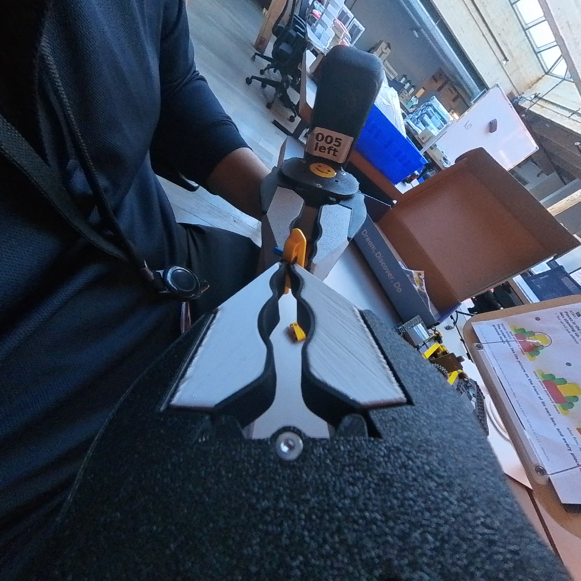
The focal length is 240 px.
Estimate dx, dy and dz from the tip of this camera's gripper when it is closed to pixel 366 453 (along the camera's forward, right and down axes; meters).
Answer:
(-0.102, 0.016, 0.048)

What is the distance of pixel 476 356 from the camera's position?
464 millimetres

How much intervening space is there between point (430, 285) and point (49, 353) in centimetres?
72.1

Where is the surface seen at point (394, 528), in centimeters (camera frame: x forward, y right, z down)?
(4.1, 1.7, 4.0)

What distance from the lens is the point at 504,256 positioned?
0.591m

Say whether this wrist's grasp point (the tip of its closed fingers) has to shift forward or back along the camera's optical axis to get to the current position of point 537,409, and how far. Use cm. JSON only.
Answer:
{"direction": "forward", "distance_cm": 23.9}

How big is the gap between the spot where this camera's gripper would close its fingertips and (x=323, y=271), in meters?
0.027

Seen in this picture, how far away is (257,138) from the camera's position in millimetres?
2120

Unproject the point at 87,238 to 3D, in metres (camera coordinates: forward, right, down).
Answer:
(0.145, -0.121, -0.031)

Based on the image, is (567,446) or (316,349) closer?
(316,349)

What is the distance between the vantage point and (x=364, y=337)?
3.34 inches

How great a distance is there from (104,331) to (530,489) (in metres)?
0.723

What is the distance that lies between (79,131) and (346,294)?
371 millimetres

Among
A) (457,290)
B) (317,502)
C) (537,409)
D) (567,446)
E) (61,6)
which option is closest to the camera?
(317,502)

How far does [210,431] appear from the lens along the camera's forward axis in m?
0.059

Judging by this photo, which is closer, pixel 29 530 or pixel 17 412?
pixel 17 412

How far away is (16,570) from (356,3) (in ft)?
24.438

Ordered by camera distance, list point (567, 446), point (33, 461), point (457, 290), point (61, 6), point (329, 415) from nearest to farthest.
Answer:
1. point (329, 415)
2. point (61, 6)
3. point (33, 461)
4. point (567, 446)
5. point (457, 290)

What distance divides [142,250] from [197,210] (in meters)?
1.217

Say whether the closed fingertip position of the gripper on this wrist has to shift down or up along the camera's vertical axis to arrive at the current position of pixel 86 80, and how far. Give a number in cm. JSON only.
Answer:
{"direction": "up", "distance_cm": 9.9}

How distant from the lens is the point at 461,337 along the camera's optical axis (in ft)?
2.137

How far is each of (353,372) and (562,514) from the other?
0.515m

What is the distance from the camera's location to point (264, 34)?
127.81 inches

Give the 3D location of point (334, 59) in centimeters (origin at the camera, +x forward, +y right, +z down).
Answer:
(16.5, 3.0, -15.6)

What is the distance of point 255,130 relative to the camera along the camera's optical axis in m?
2.171

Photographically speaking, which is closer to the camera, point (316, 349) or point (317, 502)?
point (317, 502)

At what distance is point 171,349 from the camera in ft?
0.261
